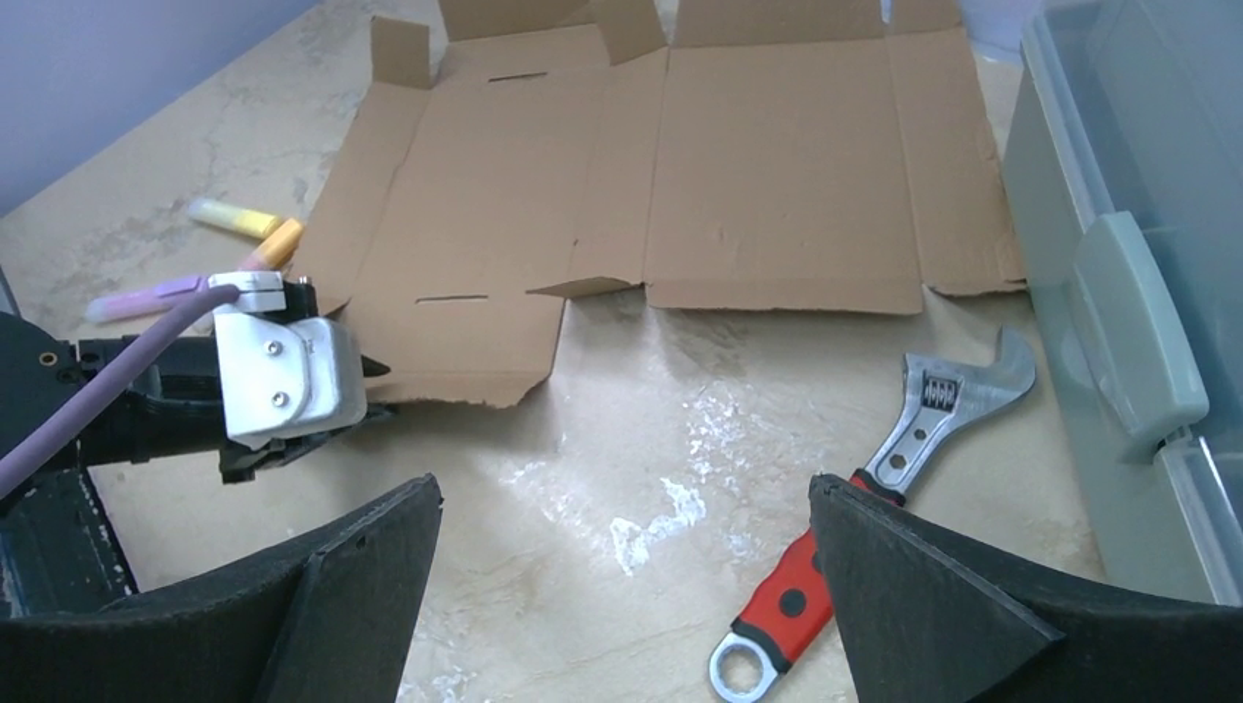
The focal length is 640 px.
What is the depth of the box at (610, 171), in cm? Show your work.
True size: about 55.5 cm
Edges: (303, 241), (978, 89)
Size in the image = sqrt((978 - 303)^2 + (241 - 89)^2) = 692 px
Depth = focal length * true size / size in the image = 640 * 55.5 / 692 = 51.3 cm
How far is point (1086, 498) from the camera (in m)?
0.31
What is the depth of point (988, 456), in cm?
34.3
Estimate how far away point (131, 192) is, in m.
0.65
